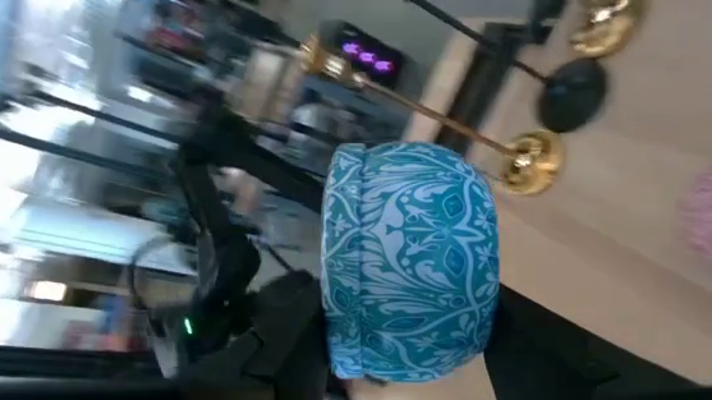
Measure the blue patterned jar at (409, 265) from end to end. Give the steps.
Physical span ≈ 5.5 cm
Opposite edges: (409, 143), (409, 380)
Apparent span = 380 - 143 = 237 px
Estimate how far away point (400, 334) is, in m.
0.088
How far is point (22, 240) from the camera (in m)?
3.723
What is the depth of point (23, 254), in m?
3.757
